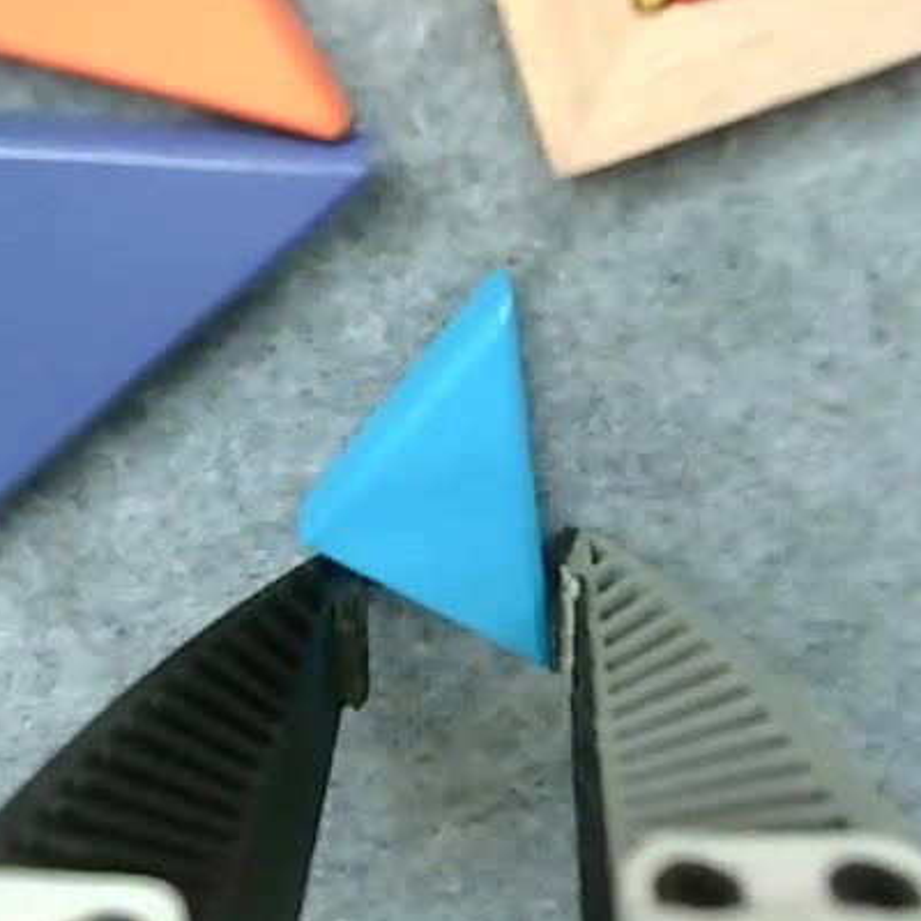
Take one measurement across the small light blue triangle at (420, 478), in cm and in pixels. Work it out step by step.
Real span ≈ 2.4 cm
Edge pixels: (311, 491), (533, 466)
Span in the image = √((533 - 311)² + (491 - 466)²) = 223 px
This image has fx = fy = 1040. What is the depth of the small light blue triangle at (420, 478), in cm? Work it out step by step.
Depth = focal length · real span / span in the image = 1040 · 2.4 / 223 = 11.2 cm
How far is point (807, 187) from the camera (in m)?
0.096
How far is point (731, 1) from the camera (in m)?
0.079
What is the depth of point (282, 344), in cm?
10.4
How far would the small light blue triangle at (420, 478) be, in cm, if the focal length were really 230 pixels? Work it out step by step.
Depth = focal length · real span / span in the image = 230 · 2.4 / 223 = 2.5 cm
